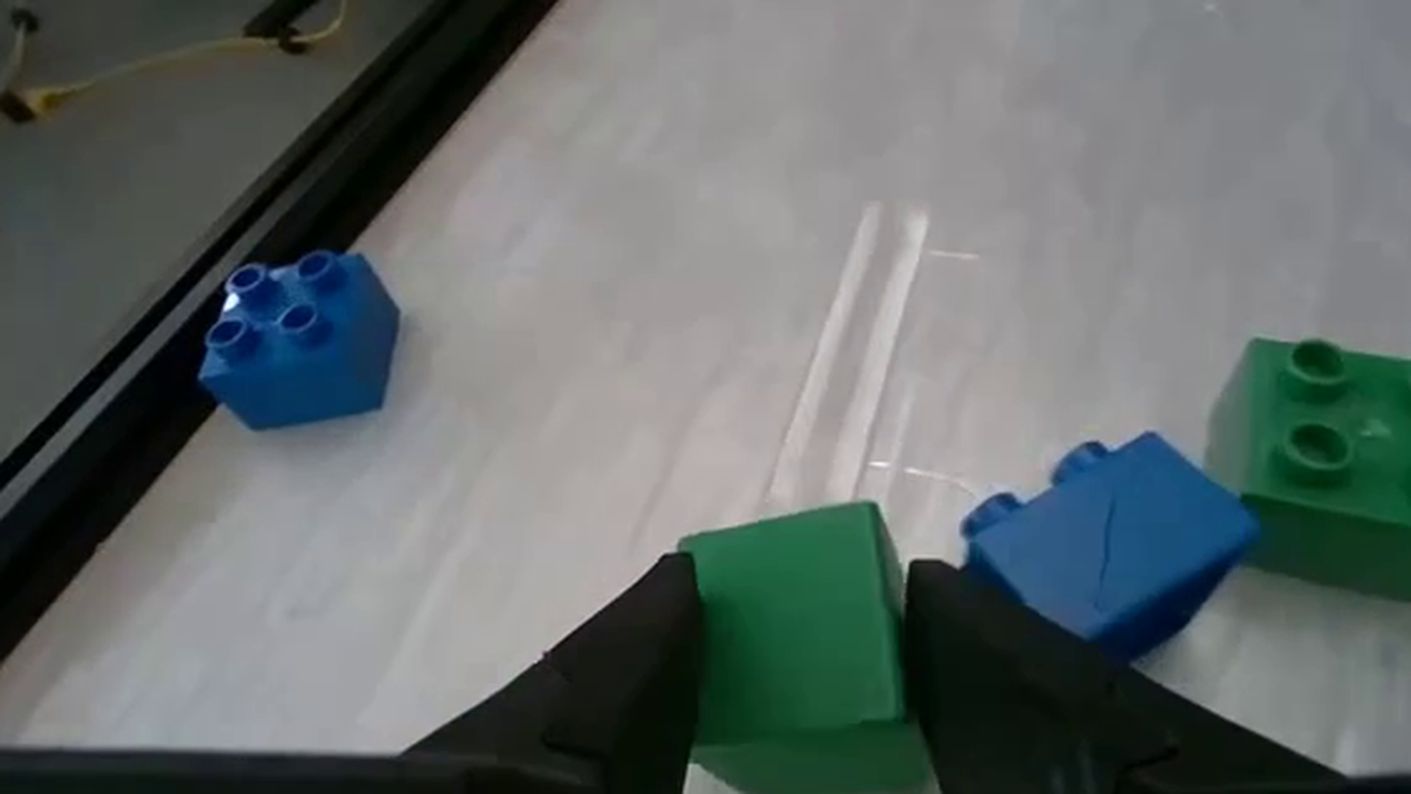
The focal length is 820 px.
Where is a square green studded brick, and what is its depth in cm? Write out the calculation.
Location: (1367, 463)
Edge pixels: (1340, 587), (1373, 355)
Size in the image = √((1373 − 1340)² + (587 − 355)²) = 234 px
Physical size ≈ 3.6 cm
Depth = focal length × physical size / size in the image = 820 × 3.6 / 234 = 12.6 cm
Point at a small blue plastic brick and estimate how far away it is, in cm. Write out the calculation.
Location: (1108, 543)
Edge pixels: (1044, 487), (1199, 608)
Size in the image = √((1199 − 1044)² + (608 − 487)²) = 197 px
Physical size ≈ 2.6 cm
Depth = focal length × physical size / size in the image = 820 × 2.6 / 197 = 10.8 cm
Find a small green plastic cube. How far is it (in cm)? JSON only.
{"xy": [792, 644], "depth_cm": 9.8}
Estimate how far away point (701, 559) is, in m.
0.11
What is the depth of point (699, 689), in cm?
10.1
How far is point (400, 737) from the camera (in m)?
0.13
